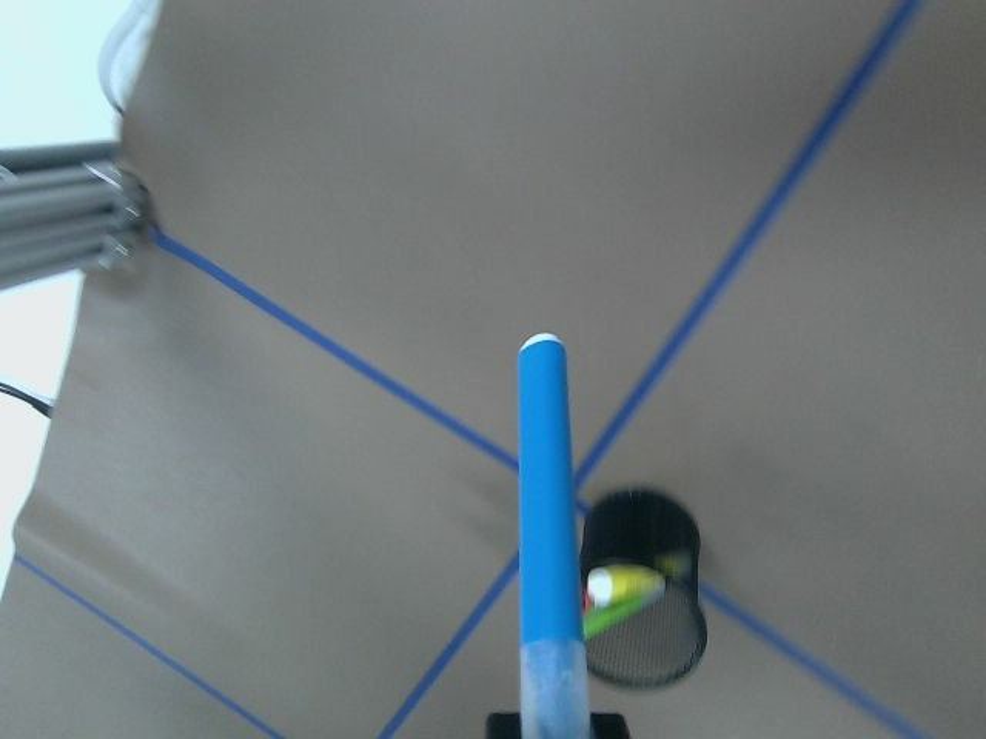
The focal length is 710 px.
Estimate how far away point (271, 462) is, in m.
0.575
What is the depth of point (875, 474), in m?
0.453
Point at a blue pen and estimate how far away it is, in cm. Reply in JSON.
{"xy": [552, 650], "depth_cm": 14.9}
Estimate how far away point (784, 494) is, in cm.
47.3
